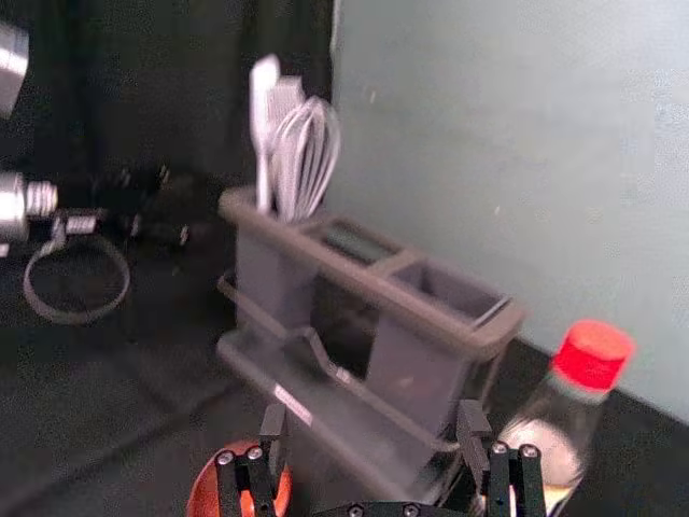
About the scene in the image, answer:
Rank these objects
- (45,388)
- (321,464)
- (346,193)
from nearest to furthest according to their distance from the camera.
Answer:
(321,464), (45,388), (346,193)

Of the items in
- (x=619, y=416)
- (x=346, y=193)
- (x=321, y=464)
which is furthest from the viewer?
(x=346, y=193)

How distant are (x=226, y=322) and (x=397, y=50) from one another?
641 millimetres

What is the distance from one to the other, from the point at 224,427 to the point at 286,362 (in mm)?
84

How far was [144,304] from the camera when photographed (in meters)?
0.458

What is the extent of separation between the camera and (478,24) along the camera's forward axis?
709 millimetres

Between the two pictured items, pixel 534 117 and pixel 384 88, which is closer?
pixel 534 117

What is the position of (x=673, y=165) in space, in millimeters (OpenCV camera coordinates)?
(467, -134, 596)

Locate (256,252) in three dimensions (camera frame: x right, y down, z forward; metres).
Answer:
(-0.069, -0.005, 0.336)

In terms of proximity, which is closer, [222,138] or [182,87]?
[182,87]

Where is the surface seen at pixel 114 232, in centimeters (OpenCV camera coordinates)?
(-21.6, -2.6, 39.7)

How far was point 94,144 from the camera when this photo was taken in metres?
0.771

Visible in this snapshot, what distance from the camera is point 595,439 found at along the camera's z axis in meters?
0.381

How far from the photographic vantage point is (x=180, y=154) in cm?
87.6

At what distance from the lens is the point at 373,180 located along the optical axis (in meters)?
0.946

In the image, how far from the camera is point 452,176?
0.819 metres

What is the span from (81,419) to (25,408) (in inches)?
1.82

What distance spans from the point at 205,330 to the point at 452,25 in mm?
660

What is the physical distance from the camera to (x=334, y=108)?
3.150 feet

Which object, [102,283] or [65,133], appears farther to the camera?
[65,133]

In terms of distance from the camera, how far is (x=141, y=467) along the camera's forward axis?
0.303 meters

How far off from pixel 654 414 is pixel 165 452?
45.4cm

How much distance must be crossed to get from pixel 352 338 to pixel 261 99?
263mm
